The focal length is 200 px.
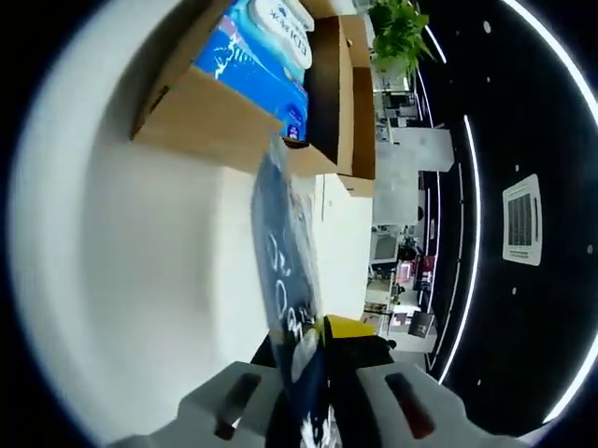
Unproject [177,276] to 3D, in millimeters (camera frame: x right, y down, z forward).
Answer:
(-111, 41, 130)

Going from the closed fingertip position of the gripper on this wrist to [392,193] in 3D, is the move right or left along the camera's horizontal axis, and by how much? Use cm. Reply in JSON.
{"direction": "right", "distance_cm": 42.4}

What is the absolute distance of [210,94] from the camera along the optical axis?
0.208 feet

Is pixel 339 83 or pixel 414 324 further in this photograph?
pixel 414 324

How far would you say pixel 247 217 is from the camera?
204 mm

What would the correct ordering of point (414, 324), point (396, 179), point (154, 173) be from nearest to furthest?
point (154, 173), point (396, 179), point (414, 324)

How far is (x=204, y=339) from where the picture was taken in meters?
0.147

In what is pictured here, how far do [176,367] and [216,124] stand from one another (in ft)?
0.659

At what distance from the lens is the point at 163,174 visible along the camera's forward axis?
0.372ft

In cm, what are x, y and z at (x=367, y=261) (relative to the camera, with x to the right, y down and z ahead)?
(24.9, 15.8, 86.3)

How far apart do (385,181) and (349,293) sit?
0.666 m

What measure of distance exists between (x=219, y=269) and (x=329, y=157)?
0.159 metres

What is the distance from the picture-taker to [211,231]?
0.162m

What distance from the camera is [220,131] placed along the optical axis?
4.04 inches

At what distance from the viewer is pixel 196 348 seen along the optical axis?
0.137 metres

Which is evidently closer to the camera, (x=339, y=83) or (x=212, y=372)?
(x=212, y=372)

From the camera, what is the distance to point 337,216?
45.8cm

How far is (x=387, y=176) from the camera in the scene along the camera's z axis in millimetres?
1002

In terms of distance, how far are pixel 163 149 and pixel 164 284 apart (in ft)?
0.344

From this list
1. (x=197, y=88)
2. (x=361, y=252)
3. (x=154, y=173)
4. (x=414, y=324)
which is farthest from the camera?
(x=414, y=324)

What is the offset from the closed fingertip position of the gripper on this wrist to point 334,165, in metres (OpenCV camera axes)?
(0.008, -0.112, 0.046)

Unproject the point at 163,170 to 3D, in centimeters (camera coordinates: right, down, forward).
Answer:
(-11.4, -4.4, 11.4)

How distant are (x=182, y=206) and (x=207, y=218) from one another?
29mm

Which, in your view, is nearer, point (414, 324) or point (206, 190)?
point (206, 190)

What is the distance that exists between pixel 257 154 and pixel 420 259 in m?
3.348

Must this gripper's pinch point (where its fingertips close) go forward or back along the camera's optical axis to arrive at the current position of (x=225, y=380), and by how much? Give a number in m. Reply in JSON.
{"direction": "back", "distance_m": 0.081}

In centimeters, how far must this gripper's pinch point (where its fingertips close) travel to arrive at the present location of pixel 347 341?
5.2
